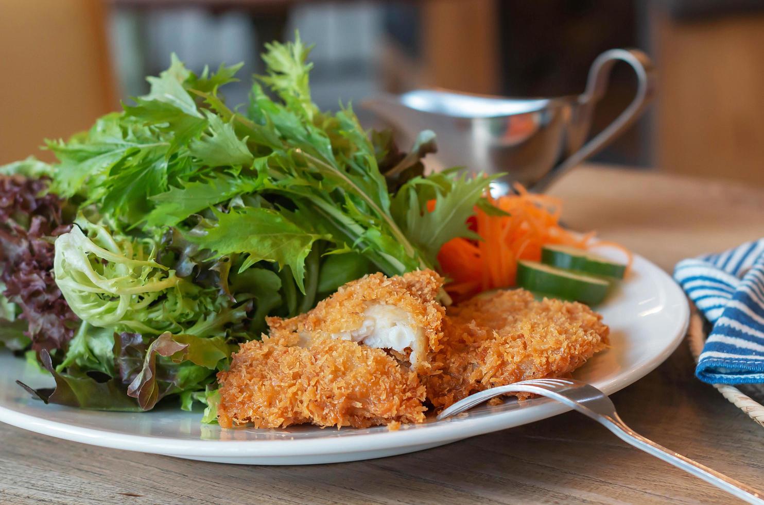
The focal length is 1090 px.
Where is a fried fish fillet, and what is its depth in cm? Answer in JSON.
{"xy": [340, 359], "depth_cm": 36.8}
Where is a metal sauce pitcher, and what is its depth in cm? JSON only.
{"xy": [516, 124], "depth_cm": 58.4}
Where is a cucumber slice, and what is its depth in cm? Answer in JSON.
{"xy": [560, 282], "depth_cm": 45.7}
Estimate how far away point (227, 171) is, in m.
0.420
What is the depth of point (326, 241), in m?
0.429
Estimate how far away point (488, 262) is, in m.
0.465
